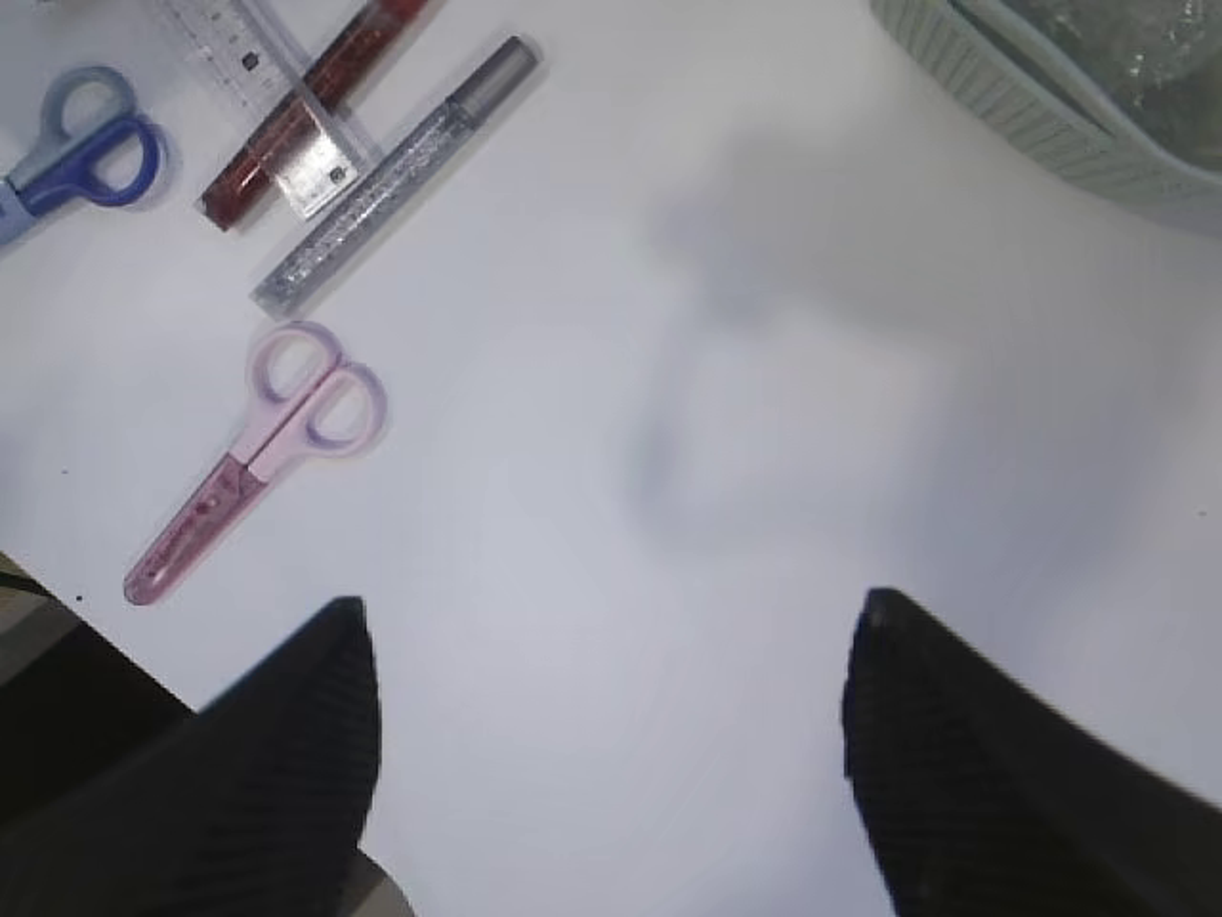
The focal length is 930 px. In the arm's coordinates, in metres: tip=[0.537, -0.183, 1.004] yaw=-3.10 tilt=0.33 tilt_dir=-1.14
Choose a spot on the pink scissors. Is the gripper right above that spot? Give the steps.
Pink scissors: at (281, 434)
Going straight down, the gripper lands at: (672, 423)
Offset right in the image ≈ -0.142 m
Offset up in the image ≈ -0.005 m
Image right, in the arm's axes = (cos(yaw), sin(yaw)) = (cos(-3.10), sin(-3.10)) = (-0.999, -0.042)
Image up, in the arm's axes = (-sin(yaw), cos(yaw)) = (0.042, -0.999)
Move = offset right × image right + offset up × image up = -0.142 × (-0.999, -0.042) + (-0.005) × (0.042, -0.999) = (0.142, 0.011) m
Target = tip + move = (0.537, -0.183) + (0.142, 0.011) = (0.679, -0.172) m
Length of the move = √(0.142² + 0.011²) = 0.142 m
Lined up (within 0.02 m)? 0.142 ≥ 0.02, so no
